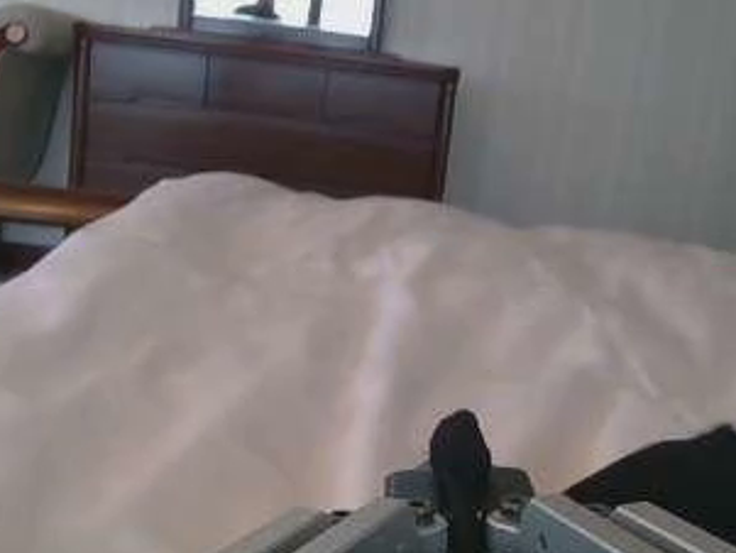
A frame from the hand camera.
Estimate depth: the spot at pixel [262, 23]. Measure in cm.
Approximately 336.8 cm.
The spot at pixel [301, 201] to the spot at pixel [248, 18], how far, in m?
It comes to 2.154 m.
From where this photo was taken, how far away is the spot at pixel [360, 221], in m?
Depth: 1.251 m.
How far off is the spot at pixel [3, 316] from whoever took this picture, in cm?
I'd estimate 59.4 cm.
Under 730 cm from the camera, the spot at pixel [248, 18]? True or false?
true
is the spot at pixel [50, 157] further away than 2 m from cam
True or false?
true
